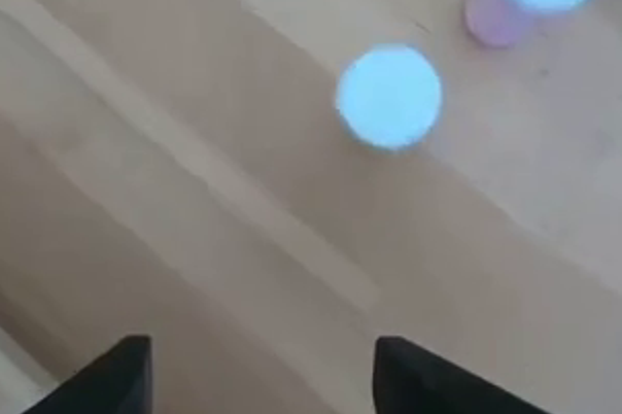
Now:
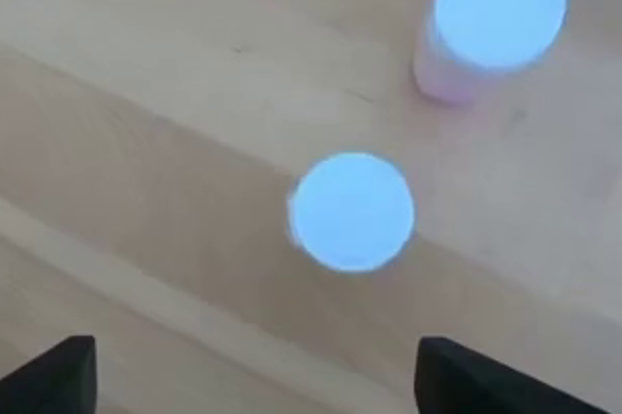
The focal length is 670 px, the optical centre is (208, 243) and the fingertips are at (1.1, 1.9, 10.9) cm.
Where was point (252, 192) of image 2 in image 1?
[298, 84]
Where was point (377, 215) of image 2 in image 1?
[408, 99]
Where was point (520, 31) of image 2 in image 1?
out of view
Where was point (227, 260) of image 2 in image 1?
[265, 137]
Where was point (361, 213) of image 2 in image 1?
[397, 96]
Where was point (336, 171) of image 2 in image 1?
[384, 60]
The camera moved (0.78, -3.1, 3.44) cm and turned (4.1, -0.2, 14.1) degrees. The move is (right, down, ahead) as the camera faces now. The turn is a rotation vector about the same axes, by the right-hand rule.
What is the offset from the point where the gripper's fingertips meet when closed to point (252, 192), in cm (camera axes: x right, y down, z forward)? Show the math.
In image 1: (298, 84)
Lens distortion: small
With the camera's turn undone = (298, 84) rotated by (-4.1, 0.2, -14.1) degrees = (264, 116)
Shift in y = 116 − 192 = -76 px
Pixels from centre = 116 − 243 = -127 px
Depth = (focal length × move down − pixels from centre × move ahead) ÷ shift = (670 × (-3.1) − (-127) × 3.44) ÷ (-76) = (-2077 − (-436.88)) ÷ (-76) = -1640.12 ÷ (-76) = 21.6 cm
Right of the camera = (x − centre x) × depth ÷ focal length = (252 − 208) × 21.6 ÷ 670 = 1.4 cm
Down from the camera = (y − centre y) × depth ÷ focal length = (192 − 243) × 21.6 ÷ 670 = -1.6 cm
From the fingertips = (right, down, depth) − fingertips = (1.4, -1.6, 21.6) − (1.1, 1.9, 10.9) = (0.3, -3.5, 10.7) cm
Between the fingers? no
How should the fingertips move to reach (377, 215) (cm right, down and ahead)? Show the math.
In image 1: (408, 99)
Lens distortion: small
With the camera's turn undone = (408, 99) rotated by (-4.1, 0.2, -14.1) degrees = (373, 104)
Shift in y = 104 − 215 = -111 px
Pixels from centre = 104 − 243 = -139 px
Depth = (focal length × move down − pixels from centre × move ahead) ÷ shift = (670 × (-3.1) − (-139) × 3.44) ÷ (-111) = (-2077 − (-478.16)) ÷ (-111) = -1598.84 ÷ (-111) = 14.4 cm
Right of the camera = (x − centre x) × depth ÷ focal length = (377 − 208) × 14.4 ÷ 670 = 3.6 cm
Down from the camera = (y − centre y) × depth ÷ focal length = (215 − 243) × 14.4 ÷ 670 = -0.6 cm
From the fingertips = (right, down, depth) − fingertips = (3.6, -0.6, 14.4) − (1.1, 1.9, 10.9) = (2.5, -2.5, 3.5) cm
Between the fingers? no
